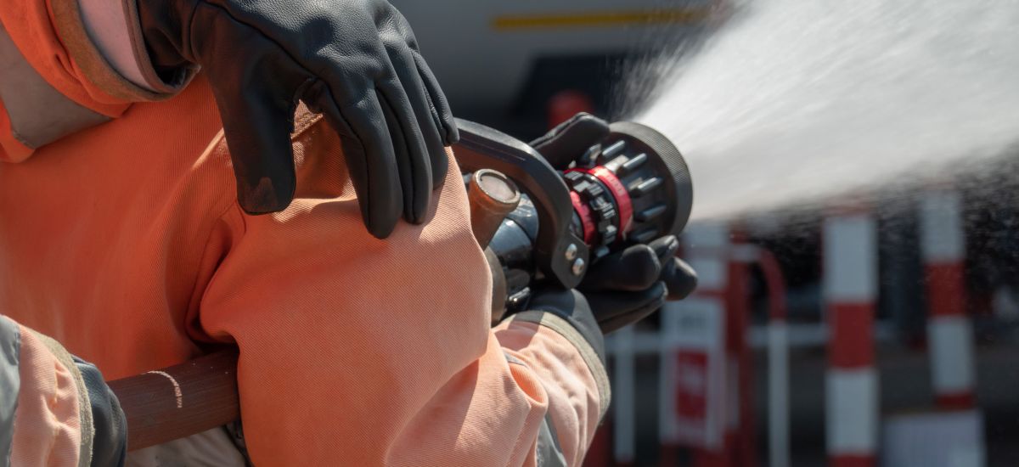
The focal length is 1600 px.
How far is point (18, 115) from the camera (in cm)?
93.7
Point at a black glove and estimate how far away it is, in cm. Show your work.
Location: (628, 267)
Endpoints: (564, 123), (649, 313)
Apparent size = sqrt((649 - 564)^2 + (313 - 123)^2) = 208 px
Physical size: about 16.4 cm
Depth = focal length * physical size / apparent size = 1600 * 16.4 / 208 = 126.2 cm
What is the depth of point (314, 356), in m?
0.924
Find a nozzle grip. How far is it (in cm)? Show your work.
Location: (535, 188)
Endpoints: (458, 118), (582, 278)
Apparent size = sqrt((582 - 458)^2 + (278 - 118)^2) = 202 px
Physical size: about 14.3 cm
Depth = focal length * physical size / apparent size = 1600 * 14.3 / 202 = 113.3 cm
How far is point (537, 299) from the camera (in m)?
1.184
